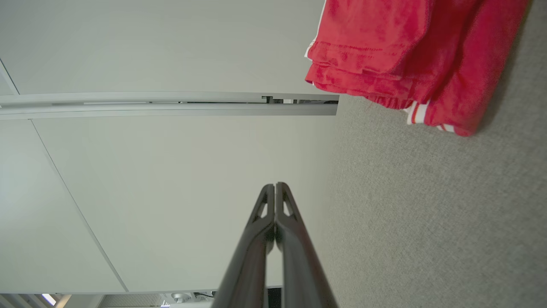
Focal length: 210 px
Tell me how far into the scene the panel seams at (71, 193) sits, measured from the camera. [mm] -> 736mm.
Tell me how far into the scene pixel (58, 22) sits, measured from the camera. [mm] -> 485mm.
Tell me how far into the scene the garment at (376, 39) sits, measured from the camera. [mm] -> 122mm.
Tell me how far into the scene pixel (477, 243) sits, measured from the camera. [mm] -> 127mm.
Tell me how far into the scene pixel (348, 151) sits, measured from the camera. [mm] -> 288mm.
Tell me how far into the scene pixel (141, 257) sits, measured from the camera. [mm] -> 944mm.
